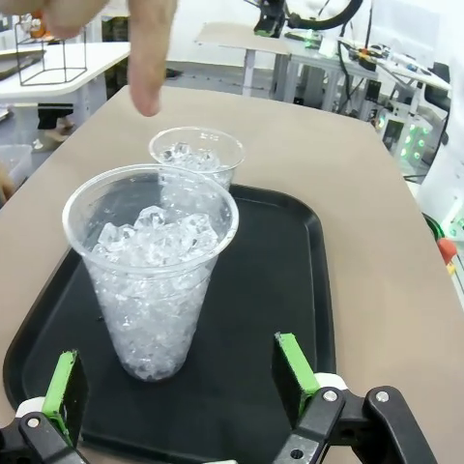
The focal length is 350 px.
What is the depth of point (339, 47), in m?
1.79
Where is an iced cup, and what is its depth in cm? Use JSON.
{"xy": [151, 304], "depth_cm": 18.0}
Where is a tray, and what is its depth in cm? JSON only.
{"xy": [217, 411], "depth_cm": 24.8}
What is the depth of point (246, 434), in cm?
23.5
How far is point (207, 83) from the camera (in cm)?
331.5
